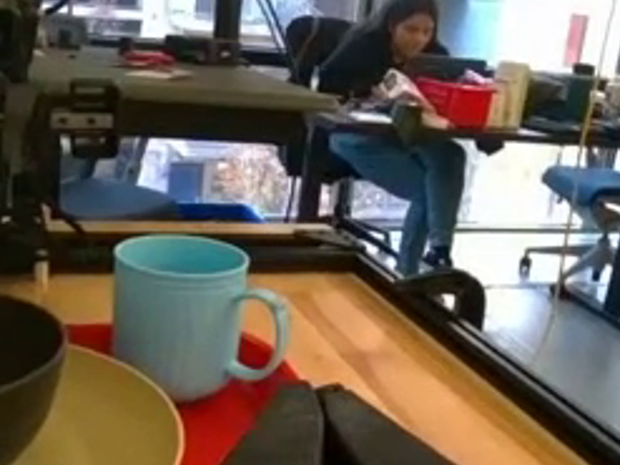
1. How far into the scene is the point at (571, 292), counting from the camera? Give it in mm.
3775 mm
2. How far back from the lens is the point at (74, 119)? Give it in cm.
57.0 cm
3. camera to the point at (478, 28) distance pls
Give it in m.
4.175 m
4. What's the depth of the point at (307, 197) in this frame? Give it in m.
3.161 m
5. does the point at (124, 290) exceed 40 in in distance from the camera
no
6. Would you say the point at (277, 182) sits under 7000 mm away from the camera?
yes
